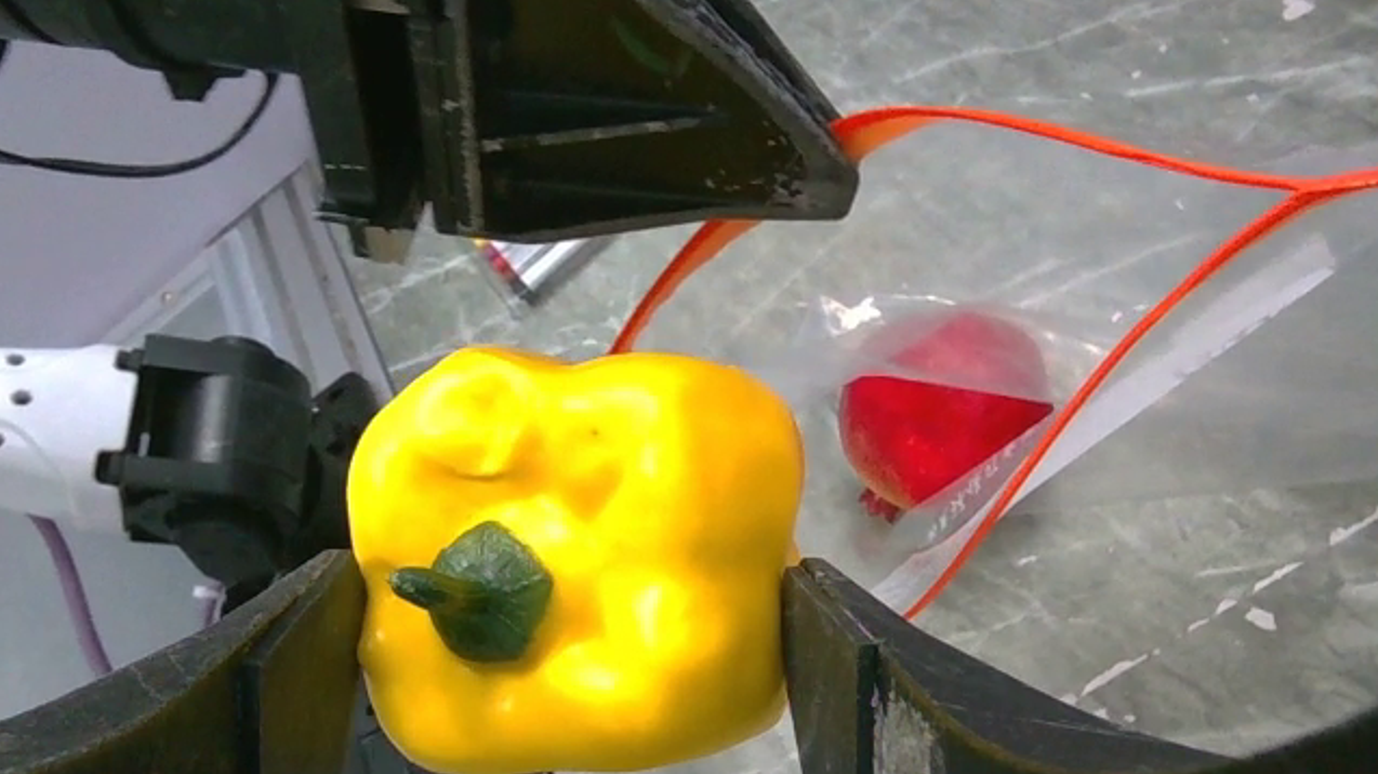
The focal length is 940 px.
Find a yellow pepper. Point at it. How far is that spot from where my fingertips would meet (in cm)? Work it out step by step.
Where the fingertips would meet: at (577, 578), depth ≈ 14.9 cm
Yellow pepper: at (574, 491), depth ≈ 13.4 cm
Forward = object depth − fingertip depth = 13.4 − 14.9 = -1.5 cm
Right of the fingertips ≈ 0.0 cm
Down from the fingertips ≈ -1.4 cm
Distance = √(forward² + right² + down²) = √((-1.5)² + 0.0² + (-1.4)²) = 2.1 cm
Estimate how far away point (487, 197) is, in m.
0.185
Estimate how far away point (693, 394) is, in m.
0.134
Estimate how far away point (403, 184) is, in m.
0.176
